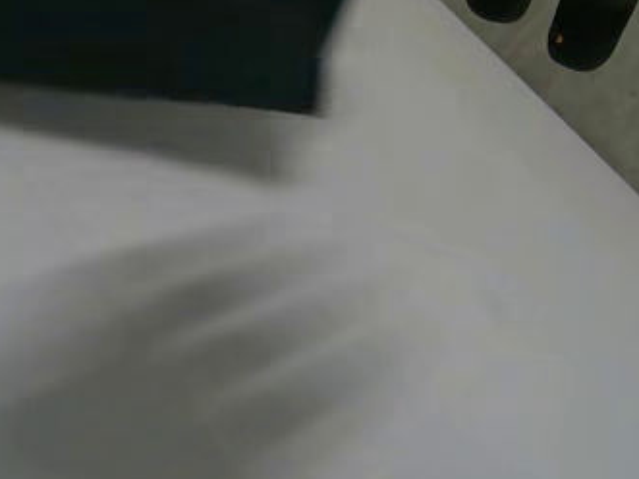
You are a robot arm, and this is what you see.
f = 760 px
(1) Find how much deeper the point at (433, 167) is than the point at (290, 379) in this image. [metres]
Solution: 0.191
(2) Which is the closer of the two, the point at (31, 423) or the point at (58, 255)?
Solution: point at (31, 423)
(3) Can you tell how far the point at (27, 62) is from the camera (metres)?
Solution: 0.304
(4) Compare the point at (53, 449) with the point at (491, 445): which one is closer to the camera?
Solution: point at (53, 449)
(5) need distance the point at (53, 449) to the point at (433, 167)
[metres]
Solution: 0.310
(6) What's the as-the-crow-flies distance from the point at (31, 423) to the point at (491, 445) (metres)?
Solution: 0.184
